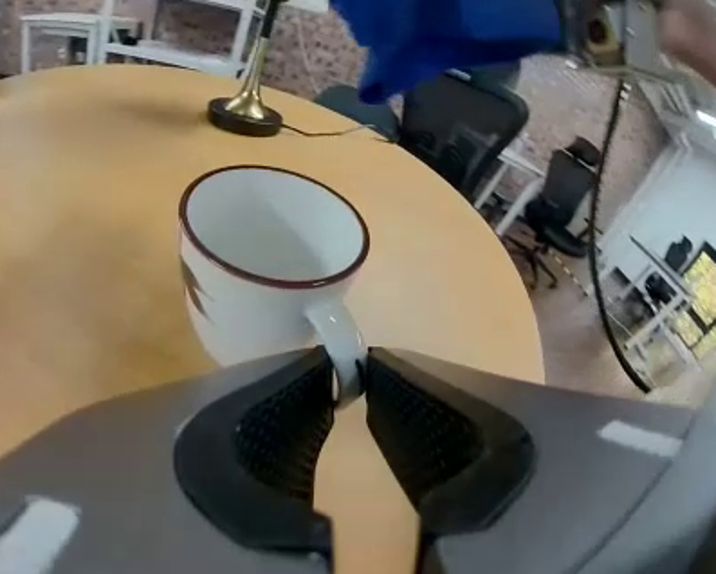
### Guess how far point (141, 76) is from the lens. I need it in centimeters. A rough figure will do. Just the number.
38

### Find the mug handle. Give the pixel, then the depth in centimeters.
(338, 347), 11 cm

